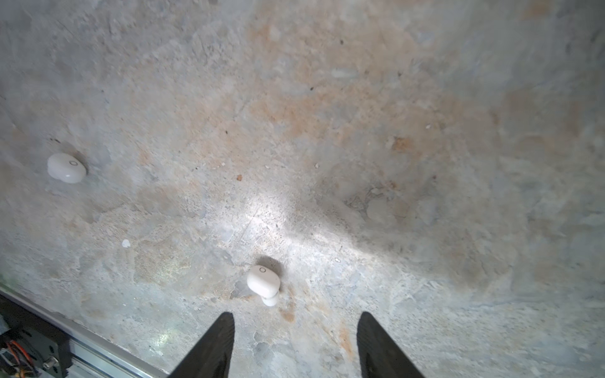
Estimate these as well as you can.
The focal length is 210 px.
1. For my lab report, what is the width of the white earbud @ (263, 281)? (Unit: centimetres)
About 1.8 cm
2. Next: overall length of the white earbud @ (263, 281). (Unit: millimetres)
About 26 mm
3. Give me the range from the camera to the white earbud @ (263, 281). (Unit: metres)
About 0.142 m
